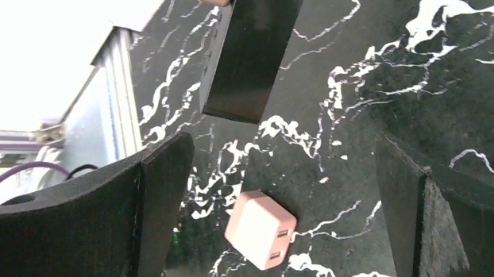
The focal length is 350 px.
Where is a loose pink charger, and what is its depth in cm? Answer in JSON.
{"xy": [260, 229], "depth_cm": 24.8}
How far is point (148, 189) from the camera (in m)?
0.106
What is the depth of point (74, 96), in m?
0.614
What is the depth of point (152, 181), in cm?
10.9
